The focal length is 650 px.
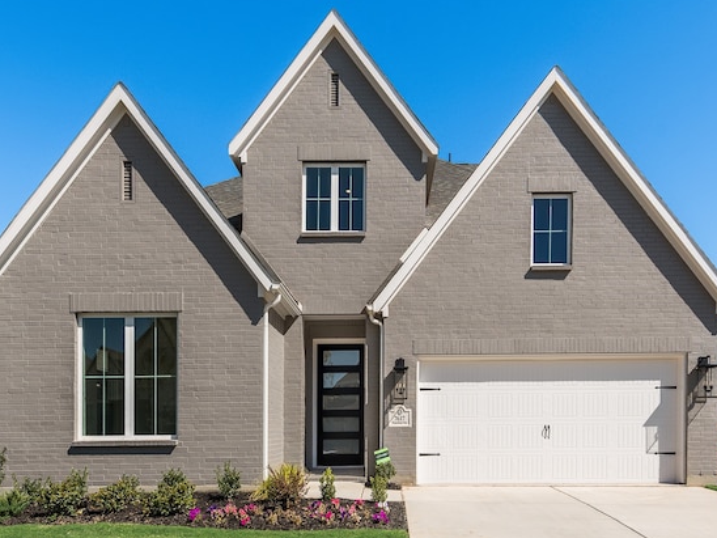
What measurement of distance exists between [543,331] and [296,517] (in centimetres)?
619

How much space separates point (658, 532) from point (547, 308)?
473cm

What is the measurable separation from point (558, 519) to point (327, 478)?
355 cm

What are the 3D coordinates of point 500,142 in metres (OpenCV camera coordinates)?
(2.77, -2.48, 12.81)

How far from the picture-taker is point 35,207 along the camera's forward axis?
38.2 ft

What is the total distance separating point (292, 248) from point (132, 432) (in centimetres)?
472

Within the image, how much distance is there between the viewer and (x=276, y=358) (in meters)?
12.9

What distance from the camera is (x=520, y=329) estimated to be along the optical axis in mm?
12767

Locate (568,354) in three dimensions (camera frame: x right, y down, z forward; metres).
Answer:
(4.10, 1.66, 12.79)

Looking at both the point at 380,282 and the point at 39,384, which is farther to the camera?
the point at 380,282

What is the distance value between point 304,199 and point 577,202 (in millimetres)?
5501

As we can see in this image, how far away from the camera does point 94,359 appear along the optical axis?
1173 centimetres

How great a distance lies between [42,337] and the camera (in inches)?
459

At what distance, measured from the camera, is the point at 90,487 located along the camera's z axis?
11.4 meters

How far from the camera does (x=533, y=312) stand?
504 inches

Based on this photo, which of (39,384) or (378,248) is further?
(378,248)

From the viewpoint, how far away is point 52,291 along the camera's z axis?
11.7m

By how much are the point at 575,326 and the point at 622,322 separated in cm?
92

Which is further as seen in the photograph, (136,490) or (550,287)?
(550,287)

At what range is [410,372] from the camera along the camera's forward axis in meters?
12.6

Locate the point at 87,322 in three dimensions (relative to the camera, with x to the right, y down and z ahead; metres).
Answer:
(-4.92, 0.97, 11.83)
